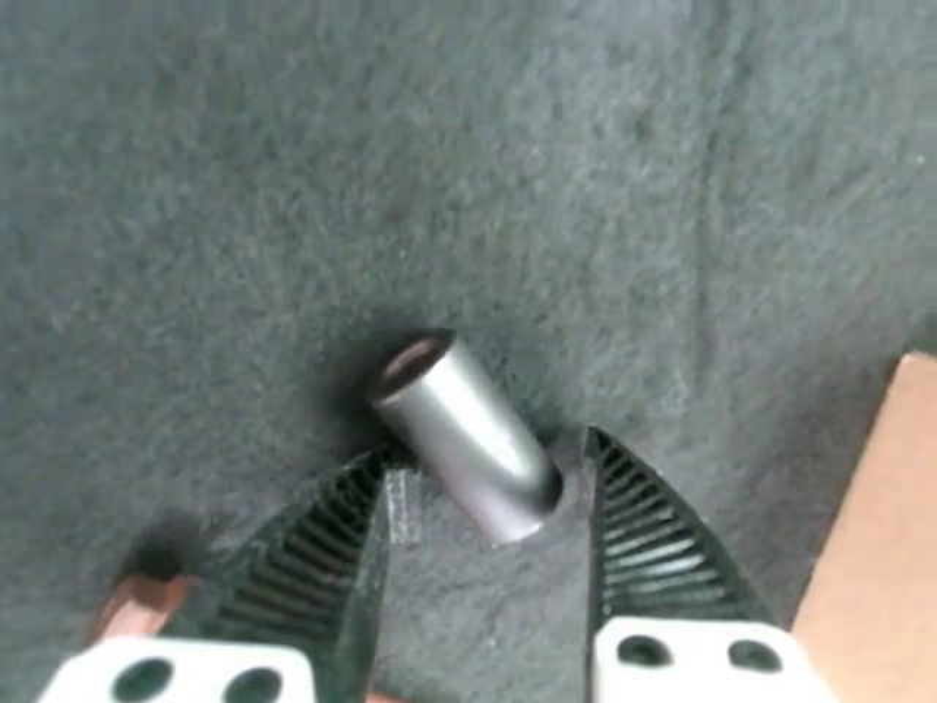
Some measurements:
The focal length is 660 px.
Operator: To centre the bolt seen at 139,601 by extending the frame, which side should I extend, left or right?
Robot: left
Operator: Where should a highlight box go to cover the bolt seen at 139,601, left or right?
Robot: left
